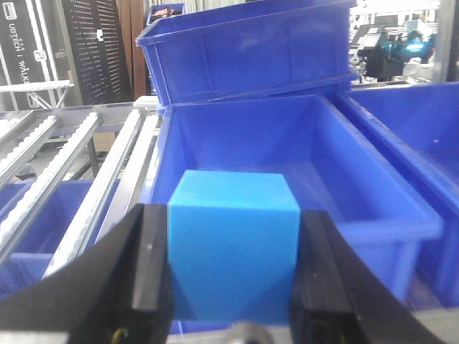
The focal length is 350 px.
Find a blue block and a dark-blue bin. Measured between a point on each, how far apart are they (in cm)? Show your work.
Blue block: at (234, 220), depth ≈ 9.4 cm
Dark-blue bin: at (298, 137), depth ≈ 80.5 cm
Gap in the image plane ≈ 18.4 cm
Depth gap = 80.5 − 9.4 = 71.1 cm
Straight-line distance = √(gap in the image plane² + depth gap²) = √(18.4² + 71.1²) = 73.4 cm
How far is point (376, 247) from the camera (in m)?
0.398
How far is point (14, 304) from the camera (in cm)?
6.2
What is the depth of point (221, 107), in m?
0.770
